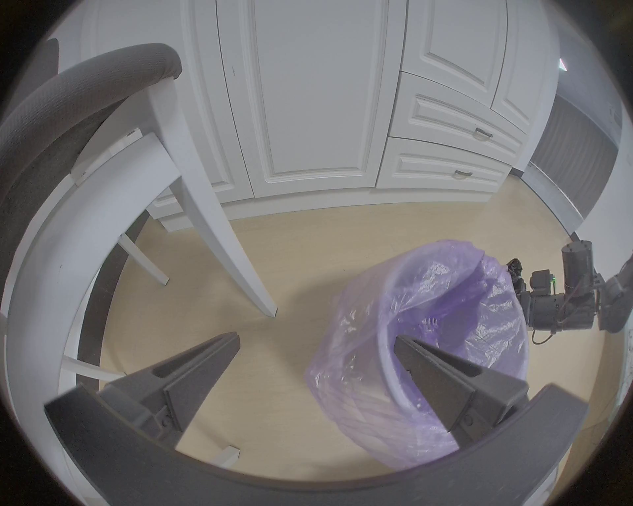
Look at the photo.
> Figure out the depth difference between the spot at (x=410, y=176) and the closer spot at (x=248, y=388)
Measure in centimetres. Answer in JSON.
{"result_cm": 23.7}
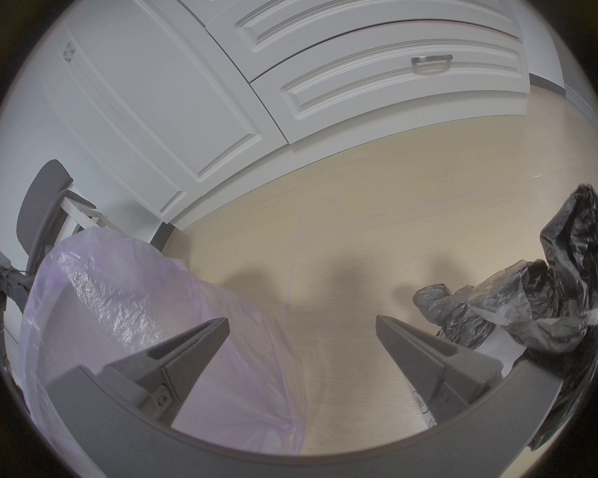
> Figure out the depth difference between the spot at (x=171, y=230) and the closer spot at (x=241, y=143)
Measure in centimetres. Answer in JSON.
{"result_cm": 51.9}
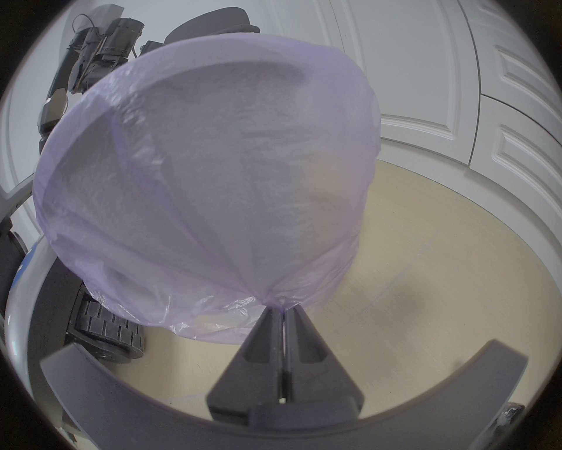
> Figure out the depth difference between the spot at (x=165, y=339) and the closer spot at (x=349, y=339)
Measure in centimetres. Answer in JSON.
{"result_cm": 2.7}
